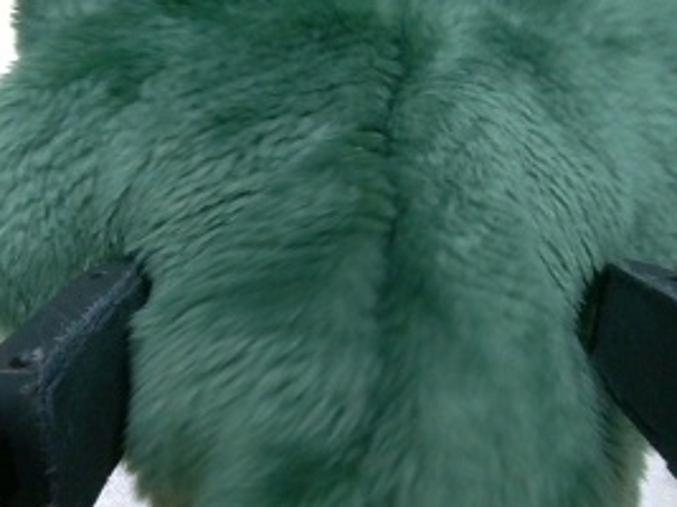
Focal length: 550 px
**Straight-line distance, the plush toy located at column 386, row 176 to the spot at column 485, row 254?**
1.9 cm

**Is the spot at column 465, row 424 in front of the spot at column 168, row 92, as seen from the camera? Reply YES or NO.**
YES

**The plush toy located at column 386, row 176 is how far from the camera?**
8.5 cm

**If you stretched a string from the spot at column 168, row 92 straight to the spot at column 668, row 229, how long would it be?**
9.0 cm

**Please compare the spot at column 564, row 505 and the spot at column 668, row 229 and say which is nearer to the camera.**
the spot at column 564, row 505

